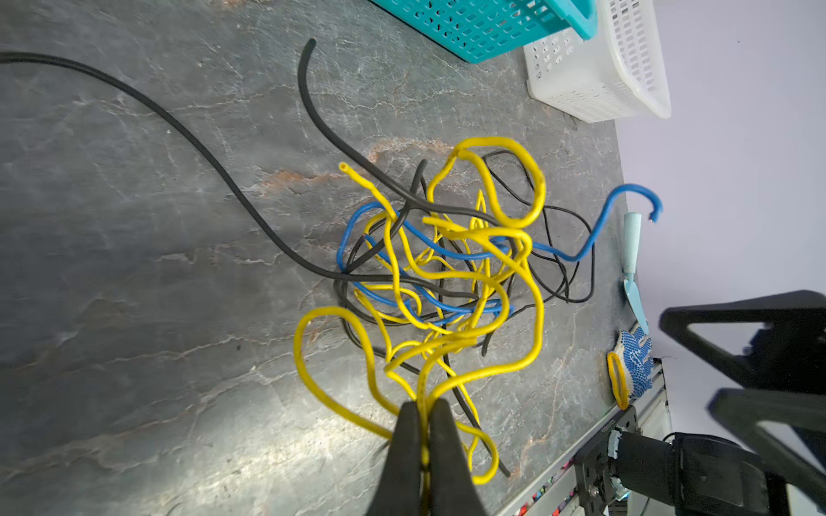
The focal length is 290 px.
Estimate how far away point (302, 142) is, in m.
0.18
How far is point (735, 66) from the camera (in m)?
0.52
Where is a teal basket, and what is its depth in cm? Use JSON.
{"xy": [480, 29], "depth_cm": 24.3}
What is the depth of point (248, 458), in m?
0.14
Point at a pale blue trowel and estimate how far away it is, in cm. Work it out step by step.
Position in the image: (632, 226)
Edges: (630, 212), (636, 319)
Size in the image = sqrt((636 - 630)^2 + (319 - 212)^2) = 107 px
Actual size ≈ 17.4 cm
Distance = focal length * actual size / size in the image = 290 * 17.4 / 107 = 47.2 cm
